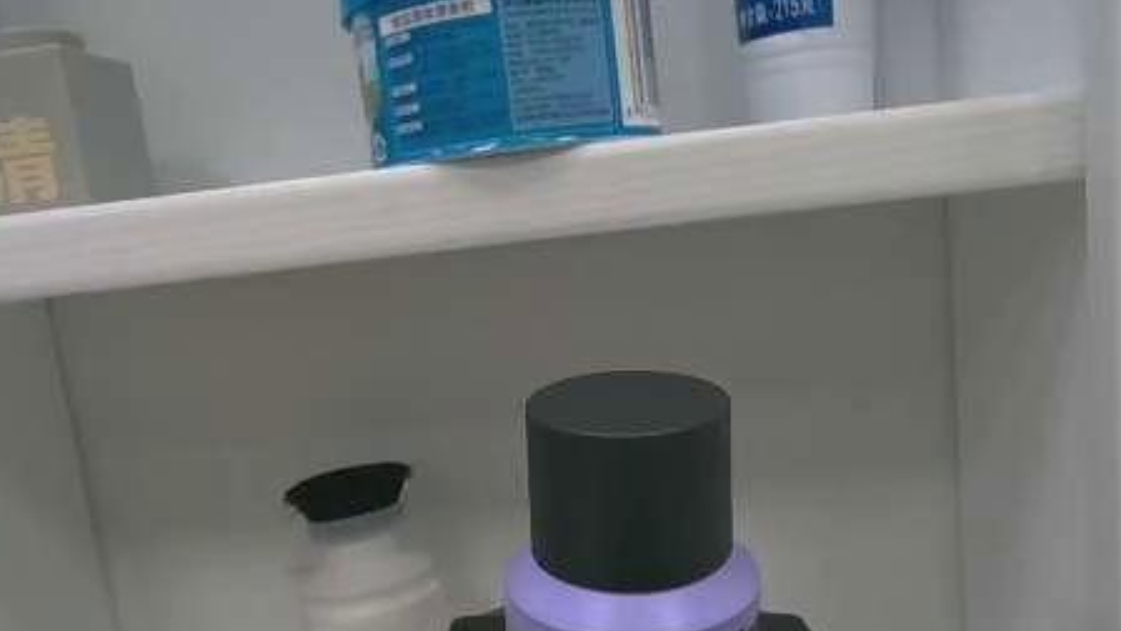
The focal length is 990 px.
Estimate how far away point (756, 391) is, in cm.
28.4
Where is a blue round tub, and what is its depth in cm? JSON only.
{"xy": [501, 36], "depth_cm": 18.7}
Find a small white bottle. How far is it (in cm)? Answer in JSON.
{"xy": [366, 577], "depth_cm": 28.6}
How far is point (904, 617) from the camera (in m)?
0.296
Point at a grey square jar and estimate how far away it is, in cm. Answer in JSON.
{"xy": [41, 121], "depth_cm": 23.3}
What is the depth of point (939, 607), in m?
0.295
